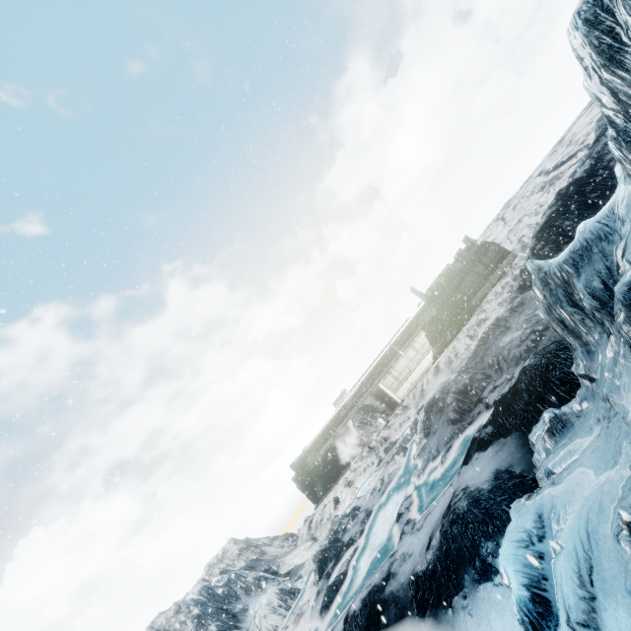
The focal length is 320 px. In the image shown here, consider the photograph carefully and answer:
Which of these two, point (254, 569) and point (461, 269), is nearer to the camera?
point (254, 569)

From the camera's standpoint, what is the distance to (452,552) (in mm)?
7688

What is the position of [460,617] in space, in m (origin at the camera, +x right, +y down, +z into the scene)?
(3.02, 6.27, 6.55)

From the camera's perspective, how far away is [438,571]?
7.89 metres

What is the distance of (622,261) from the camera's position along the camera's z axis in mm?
4484

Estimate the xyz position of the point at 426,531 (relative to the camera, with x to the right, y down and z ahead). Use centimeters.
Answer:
(348, 678, 989)

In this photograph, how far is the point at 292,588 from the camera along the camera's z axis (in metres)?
19.4

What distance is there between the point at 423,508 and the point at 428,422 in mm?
5238

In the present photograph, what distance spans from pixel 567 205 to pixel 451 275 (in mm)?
14928

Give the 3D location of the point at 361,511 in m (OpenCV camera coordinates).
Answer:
(2.78, 11.88, 19.16)

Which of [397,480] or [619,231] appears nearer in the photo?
[619,231]

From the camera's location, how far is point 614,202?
4723 millimetres

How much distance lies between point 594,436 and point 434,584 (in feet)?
18.1

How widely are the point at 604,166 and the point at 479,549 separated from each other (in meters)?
22.9

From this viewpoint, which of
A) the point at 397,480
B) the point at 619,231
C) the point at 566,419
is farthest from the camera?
the point at 397,480

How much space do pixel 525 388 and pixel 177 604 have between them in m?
30.4

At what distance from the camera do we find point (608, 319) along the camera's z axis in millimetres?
4754

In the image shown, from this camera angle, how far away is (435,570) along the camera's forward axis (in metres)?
8.00

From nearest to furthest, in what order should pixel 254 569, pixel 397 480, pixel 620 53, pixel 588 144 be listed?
pixel 620 53 < pixel 397 480 < pixel 254 569 < pixel 588 144

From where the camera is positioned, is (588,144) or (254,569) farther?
(588,144)

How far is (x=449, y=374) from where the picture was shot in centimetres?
2572

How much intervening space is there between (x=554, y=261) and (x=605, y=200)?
17365mm

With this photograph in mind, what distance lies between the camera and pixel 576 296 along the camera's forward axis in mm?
5414
